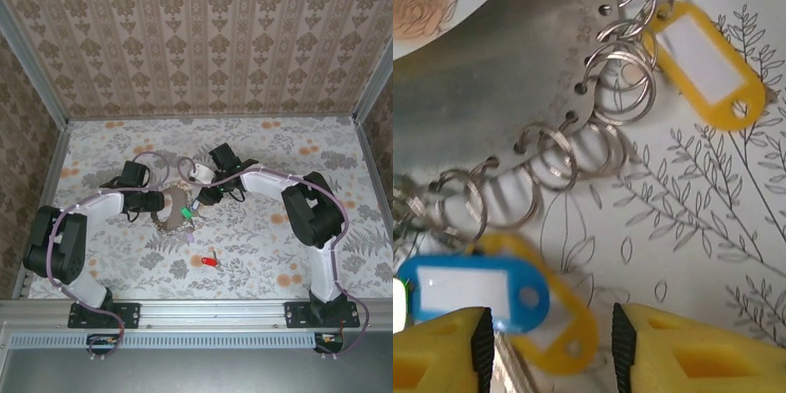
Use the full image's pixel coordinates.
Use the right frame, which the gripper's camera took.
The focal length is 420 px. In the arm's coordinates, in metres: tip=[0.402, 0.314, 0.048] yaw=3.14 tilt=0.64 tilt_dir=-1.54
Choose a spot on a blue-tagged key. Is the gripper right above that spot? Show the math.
Blue-tagged key: at (476, 294)
Going straight down, the gripper lands at: (553, 309)
Error right in the picture ≈ -0.022 m
Error up in the picture ≈ 0.004 m
Picture right, in the arm's axes = (cos(yaw), sin(yaw)) = (cos(3.14), sin(3.14)) = (-1.000, 0.002)
Picture up, in the arm's axes = (-sin(yaw), cos(yaw)) = (-0.002, -1.000)
Move = error right × picture right + error up × picture up = -0.022 × (-1.000, 0.002) + 0.004 × (-0.002, -1.000) = (0.022, -0.004) m
New position = tip + move = (0.402, 0.314) + (0.022, -0.004) = (0.424, 0.310) m
Distance to move = √(0.022² + (-0.004)²) = 0.022 m
Lined up (within 0.02 m)? 0.022 ≥ 0.02, so no
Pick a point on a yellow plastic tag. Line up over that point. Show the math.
Yellow plastic tag: at (703, 62)
Going straight down, the gripper lands at: (553, 309)
Error right in the picture ≈ 0.051 m
Error up in the picture ≈ 0.076 m
Picture right, in the arm's axes = (cos(yaw), sin(yaw)) = (cos(3.14), sin(3.14)) = (-1.000, 0.002)
Picture up, in the arm's axes = (-sin(yaw), cos(yaw)) = (-0.002, -1.000)
Move = error right × picture right + error up × picture up = 0.051 × (-1.000, 0.002) + 0.076 × (-0.002, -1.000) = (-0.051, -0.076) m
New position = tip + move = (0.402, 0.314) + (-0.051, -0.076) = (0.351, 0.238) m
Distance to move = √((-0.051)² + (-0.076)²) = 0.092 m
Lined up before moving (within 0.02 m)? 0.092 ≥ 0.02, so no
